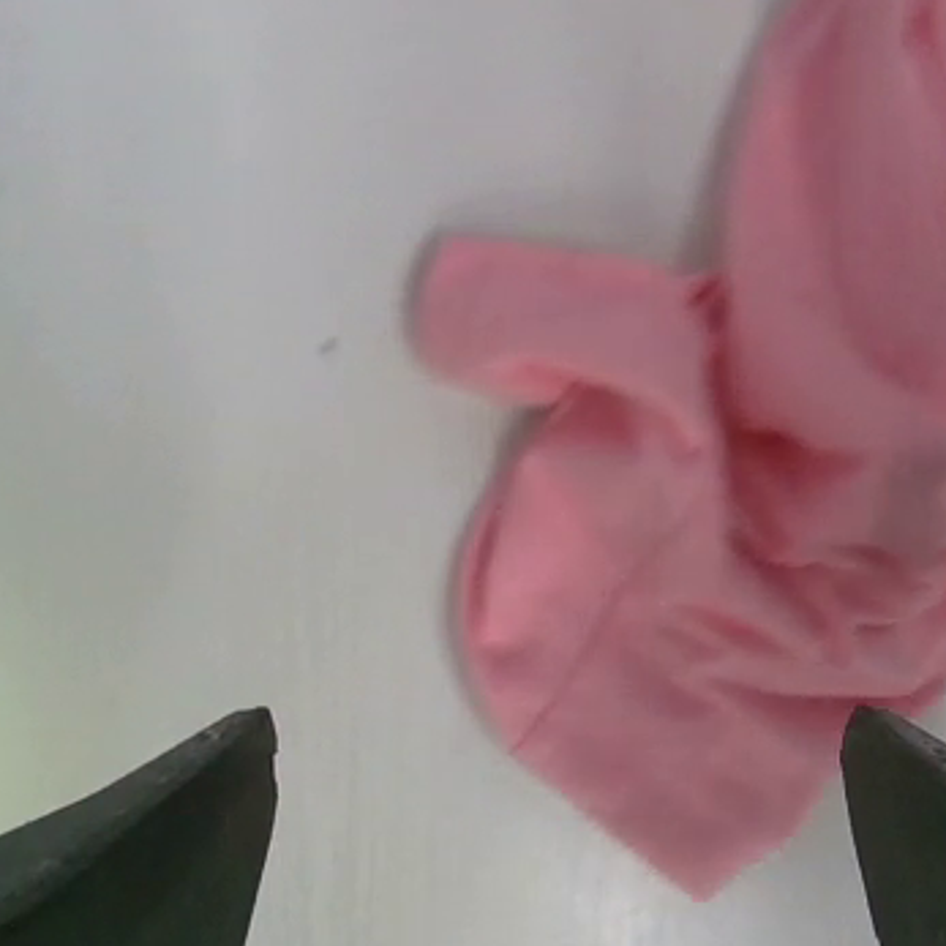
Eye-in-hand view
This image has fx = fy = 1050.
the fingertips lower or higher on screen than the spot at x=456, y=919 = higher
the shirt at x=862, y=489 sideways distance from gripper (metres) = right: 0.103
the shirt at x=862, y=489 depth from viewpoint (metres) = 0.354
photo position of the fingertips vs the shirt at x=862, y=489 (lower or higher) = lower
